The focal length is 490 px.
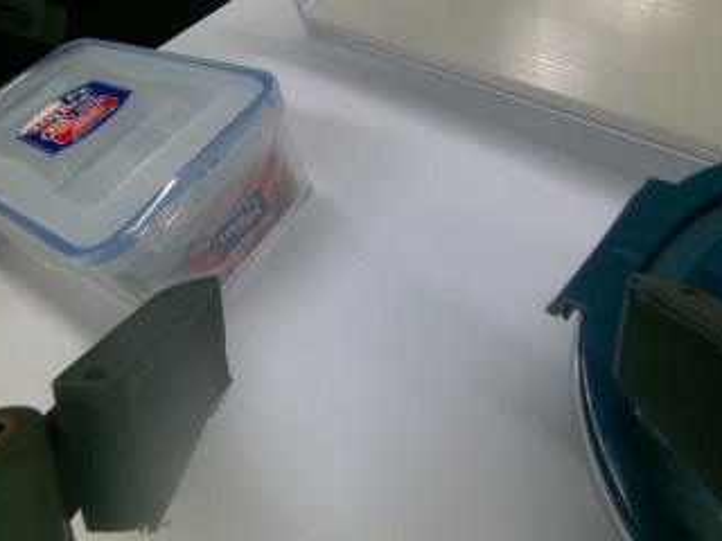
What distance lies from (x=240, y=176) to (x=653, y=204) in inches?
6.59

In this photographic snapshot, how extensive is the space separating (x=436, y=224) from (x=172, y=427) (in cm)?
18.0

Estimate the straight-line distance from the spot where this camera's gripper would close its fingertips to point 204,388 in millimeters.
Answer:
49

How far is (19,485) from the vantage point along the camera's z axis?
5.3 centimetres

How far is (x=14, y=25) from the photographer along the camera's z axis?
296mm

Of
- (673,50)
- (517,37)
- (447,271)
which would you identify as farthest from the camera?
(517,37)

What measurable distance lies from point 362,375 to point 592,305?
0.10 m

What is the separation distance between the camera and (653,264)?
0.406 ft

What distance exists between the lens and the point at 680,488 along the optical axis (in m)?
0.09

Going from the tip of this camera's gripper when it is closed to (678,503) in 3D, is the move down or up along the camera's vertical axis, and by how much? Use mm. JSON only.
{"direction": "down", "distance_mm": 36}

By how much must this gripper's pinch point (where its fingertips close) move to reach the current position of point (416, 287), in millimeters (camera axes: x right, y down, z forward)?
(12, 1, 106)

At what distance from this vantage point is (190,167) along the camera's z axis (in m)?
0.21

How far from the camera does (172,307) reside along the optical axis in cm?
8.5

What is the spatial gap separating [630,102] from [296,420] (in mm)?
213

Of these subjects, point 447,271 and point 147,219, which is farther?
point 447,271

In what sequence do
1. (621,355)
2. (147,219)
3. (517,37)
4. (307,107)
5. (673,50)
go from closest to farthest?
1. (621,355)
2. (147,219)
3. (673,50)
4. (517,37)
5. (307,107)

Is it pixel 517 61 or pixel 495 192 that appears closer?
pixel 495 192

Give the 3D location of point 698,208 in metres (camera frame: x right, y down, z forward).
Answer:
(0.090, -0.017, 0.127)

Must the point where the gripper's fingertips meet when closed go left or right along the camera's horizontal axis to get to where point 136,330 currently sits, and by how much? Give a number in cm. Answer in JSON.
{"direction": "left", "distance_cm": 4.8}

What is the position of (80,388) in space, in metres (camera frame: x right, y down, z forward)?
(-0.035, 0.015, 0.063)

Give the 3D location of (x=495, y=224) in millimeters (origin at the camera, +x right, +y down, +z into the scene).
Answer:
(63, -22, 226)

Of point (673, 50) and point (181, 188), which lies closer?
point (181, 188)

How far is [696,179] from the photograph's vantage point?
13.2 centimetres

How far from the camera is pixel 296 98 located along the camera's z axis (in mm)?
337

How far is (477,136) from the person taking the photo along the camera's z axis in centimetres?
26.4

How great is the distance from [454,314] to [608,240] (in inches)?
3.33
